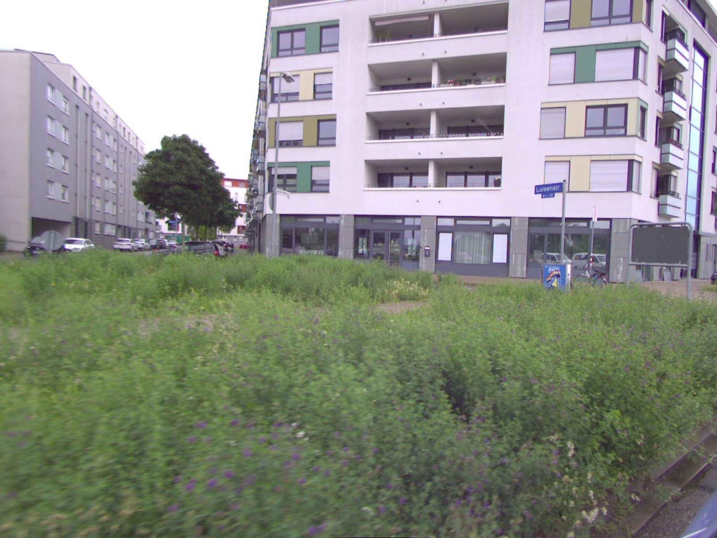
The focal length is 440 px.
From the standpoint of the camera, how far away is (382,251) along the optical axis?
2710 cm

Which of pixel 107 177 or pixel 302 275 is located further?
pixel 107 177

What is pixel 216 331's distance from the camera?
5.01m

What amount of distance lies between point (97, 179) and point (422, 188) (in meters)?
45.1

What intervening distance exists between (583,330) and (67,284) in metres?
9.19

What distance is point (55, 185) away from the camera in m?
43.0

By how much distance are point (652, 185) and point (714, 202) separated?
12.7m

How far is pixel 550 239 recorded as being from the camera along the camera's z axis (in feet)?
78.3

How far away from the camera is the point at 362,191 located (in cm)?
2702

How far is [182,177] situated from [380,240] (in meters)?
14.0

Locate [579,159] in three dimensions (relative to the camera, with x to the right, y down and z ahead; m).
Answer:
(11.76, -5.59, 23.04)

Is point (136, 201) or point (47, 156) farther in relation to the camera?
point (47, 156)

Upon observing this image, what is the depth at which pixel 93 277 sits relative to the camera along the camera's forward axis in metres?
10.9

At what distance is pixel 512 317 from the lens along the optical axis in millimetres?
4491

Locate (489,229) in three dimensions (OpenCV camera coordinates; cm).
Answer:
(745, -216, 2485)

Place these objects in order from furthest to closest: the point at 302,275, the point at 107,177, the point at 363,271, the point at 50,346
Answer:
1. the point at 107,177
2. the point at 363,271
3. the point at 302,275
4. the point at 50,346

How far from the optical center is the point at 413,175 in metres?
31.5

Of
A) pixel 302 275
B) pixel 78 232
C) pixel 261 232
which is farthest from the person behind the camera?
pixel 78 232

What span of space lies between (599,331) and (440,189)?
20965 mm

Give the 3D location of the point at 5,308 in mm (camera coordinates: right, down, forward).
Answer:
(-5840, 635, 7711)

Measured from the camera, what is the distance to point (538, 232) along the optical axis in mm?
23940

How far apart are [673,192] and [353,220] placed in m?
18.5

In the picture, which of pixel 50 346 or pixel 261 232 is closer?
pixel 50 346
